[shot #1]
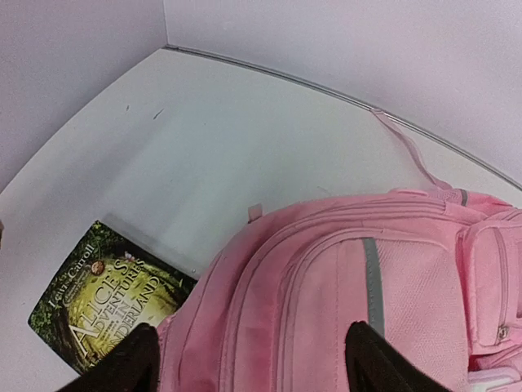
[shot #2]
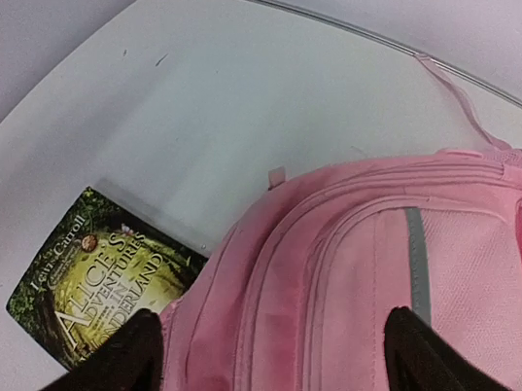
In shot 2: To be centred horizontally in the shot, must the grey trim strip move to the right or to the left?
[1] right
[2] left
2
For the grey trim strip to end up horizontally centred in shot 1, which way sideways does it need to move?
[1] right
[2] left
2
